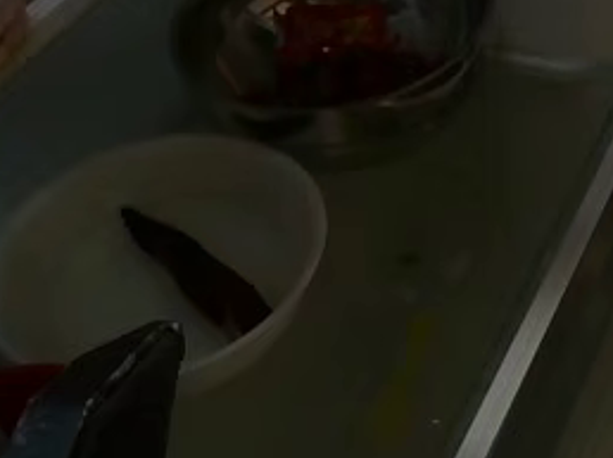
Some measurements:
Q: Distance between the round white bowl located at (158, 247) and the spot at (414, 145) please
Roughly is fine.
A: 15cm
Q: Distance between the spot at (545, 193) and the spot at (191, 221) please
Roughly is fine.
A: 19cm
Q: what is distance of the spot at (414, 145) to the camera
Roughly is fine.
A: 54cm
